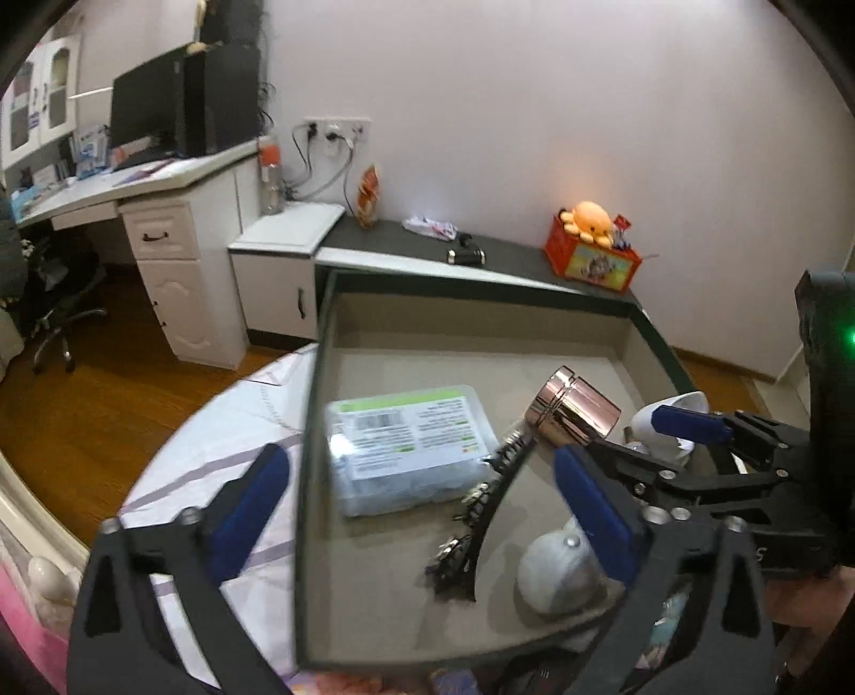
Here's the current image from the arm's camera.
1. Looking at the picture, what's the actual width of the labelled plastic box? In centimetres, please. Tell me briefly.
Close to 6.3 cm.
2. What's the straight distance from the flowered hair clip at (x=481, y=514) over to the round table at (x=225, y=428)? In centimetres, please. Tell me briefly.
Straight line: 16.7 cm.
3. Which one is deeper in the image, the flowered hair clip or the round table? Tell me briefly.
The round table, it's more distant.
